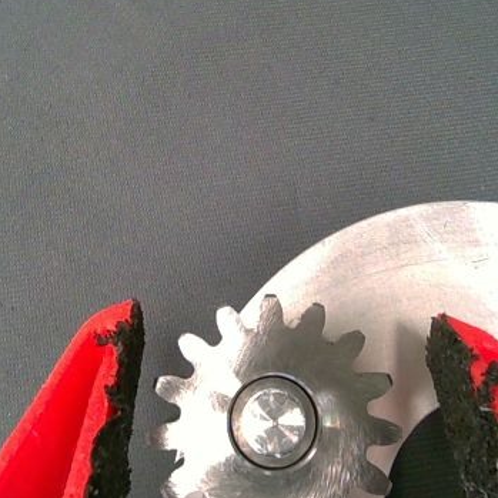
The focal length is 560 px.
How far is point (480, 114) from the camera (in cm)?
14.3
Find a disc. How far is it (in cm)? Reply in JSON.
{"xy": [454, 270], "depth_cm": 12.2}
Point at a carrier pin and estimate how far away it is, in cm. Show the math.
Position in the image: (276, 425)
Endpoints: (273, 374), (273, 470)
Apparent size = 470 - 374 = 96 px
Physical size ≈ 1.4 cm
Depth = focal length · physical size / apparent size = 560 · 1.4 / 96 = 8.2 cm
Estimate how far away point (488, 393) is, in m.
0.075
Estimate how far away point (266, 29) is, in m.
0.150
